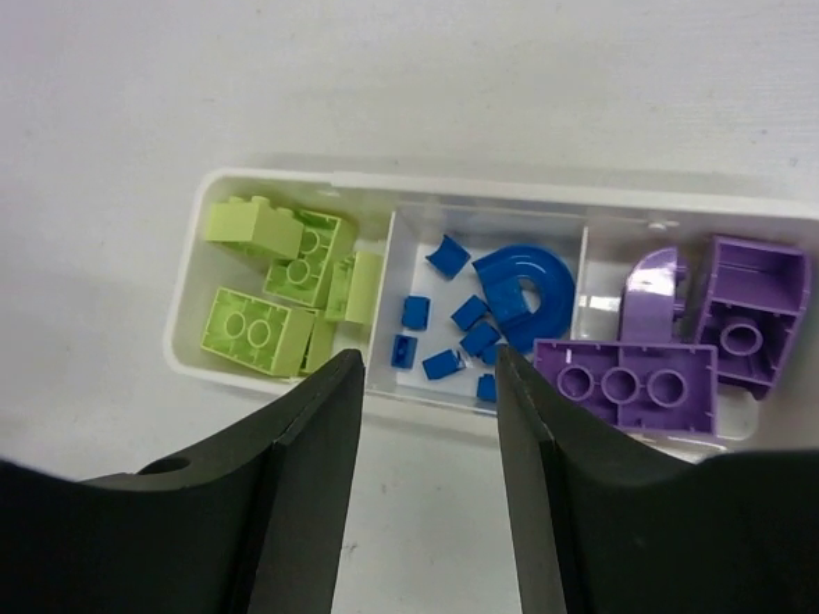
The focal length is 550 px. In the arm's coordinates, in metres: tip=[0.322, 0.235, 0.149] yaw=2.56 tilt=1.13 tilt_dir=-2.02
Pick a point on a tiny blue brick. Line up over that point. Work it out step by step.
Tiny blue brick: pixel (474, 309)
Spot straight below the gripper: (508, 386)
Error right in the image: about -0.010 m
Error up in the image: about 0.034 m
Image right, in the arm's axes = (cos(yaw), sin(yaw)) = (cos(2.56), sin(2.56)) = (-0.836, 0.549)
Image up, in the arm's axes = (-sin(yaw), cos(yaw)) = (-0.549, -0.836)
Move = error right * image right + error up * image up = -0.010 * (-0.836, 0.549) + 0.034 * (-0.549, -0.836) = (-0.010, -0.034) m
New position = tip + move = (0.322, 0.235) + (-0.010, -0.034) = (0.312, 0.201) m
Length of the move = sqrt((-0.010)^2 + (-0.034)^2) = 0.035 m
Lined up before moving (within 0.02 m)? 0.035 >= 0.02, so no
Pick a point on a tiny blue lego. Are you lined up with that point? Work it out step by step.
Tiny blue lego: pixel (442, 364)
Spot straight below the gripper: (508, 386)
Error right in the image: about -0.027 m
Error up in the image: about 0.010 m
Image right, in the arm's axes = (cos(yaw), sin(yaw)) = (cos(2.56), sin(2.56)) = (-0.836, 0.549)
Image up, in the arm's axes = (-sin(yaw), cos(yaw)) = (-0.549, -0.836)
Move = error right * image right + error up * image up = -0.027 * (-0.836, 0.549) + 0.010 * (-0.549, -0.836) = (0.017, -0.023) m
New position = tip + move = (0.322, 0.235) + (0.017, -0.023) = (0.339, 0.212) m
Length of the move = sqrt(0.017^2 + (-0.023)^2) = 0.029 m
Lined up (within 0.02 m)? 0.029 >= 0.02, so no
